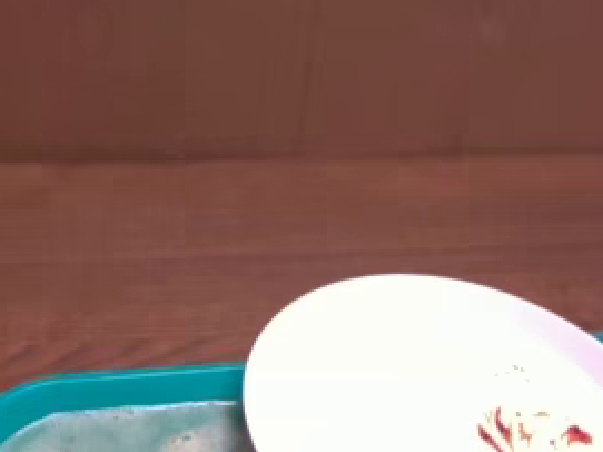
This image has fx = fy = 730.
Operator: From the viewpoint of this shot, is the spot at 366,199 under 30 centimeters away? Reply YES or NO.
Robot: NO
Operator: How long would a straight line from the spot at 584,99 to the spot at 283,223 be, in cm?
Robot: 32 centimeters
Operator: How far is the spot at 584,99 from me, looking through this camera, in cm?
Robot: 68 centimeters
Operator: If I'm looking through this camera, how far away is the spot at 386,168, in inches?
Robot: 25 inches
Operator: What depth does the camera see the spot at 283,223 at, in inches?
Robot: 21 inches
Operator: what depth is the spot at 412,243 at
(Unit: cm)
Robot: 52 centimeters
